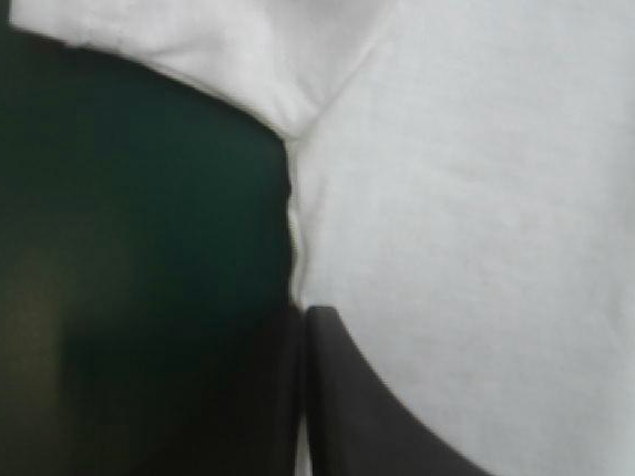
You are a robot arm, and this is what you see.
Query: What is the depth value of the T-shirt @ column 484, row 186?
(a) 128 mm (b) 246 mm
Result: a
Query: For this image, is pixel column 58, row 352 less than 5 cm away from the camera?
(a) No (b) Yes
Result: a
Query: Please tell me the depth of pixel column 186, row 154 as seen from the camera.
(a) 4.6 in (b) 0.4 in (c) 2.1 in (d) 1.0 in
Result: a
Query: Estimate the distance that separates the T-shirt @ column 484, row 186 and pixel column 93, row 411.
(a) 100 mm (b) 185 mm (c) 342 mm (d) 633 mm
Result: a
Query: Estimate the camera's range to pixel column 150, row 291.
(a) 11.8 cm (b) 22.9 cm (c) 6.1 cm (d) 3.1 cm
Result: a
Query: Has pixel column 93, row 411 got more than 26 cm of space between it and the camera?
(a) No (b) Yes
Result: a
